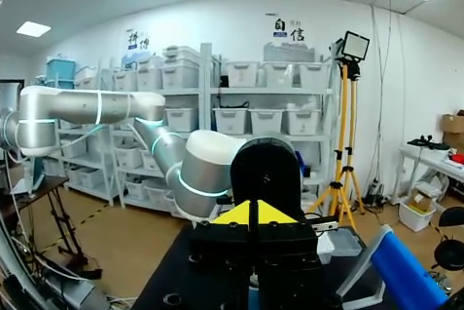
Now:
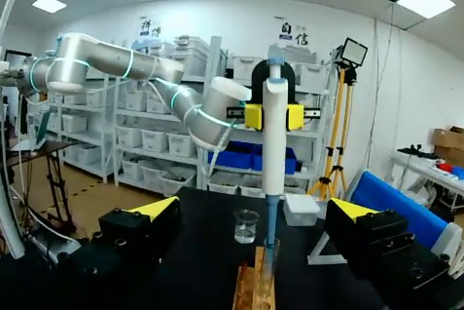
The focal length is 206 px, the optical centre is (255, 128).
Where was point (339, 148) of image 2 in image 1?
[348, 148]
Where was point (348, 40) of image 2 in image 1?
[348, 33]
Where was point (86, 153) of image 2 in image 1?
[89, 177]
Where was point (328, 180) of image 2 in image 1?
[339, 185]
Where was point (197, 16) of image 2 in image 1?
[185, 22]
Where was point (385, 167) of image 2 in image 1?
[396, 159]
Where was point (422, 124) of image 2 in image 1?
[429, 110]
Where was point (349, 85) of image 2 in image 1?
[353, 80]
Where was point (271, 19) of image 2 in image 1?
[263, 17]
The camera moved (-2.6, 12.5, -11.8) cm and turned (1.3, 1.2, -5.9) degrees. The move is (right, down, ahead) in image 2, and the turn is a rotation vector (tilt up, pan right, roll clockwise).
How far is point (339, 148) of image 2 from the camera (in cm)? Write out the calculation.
Match in image 1: (348, 148)
Lens distortion: too large to triangulate
Depth by eye ~ 202.2 cm
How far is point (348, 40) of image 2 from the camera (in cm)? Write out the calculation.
Match in image 1: (348, 33)
Lens distortion: too large to triangulate
Depth by eye ~ 149.3 cm
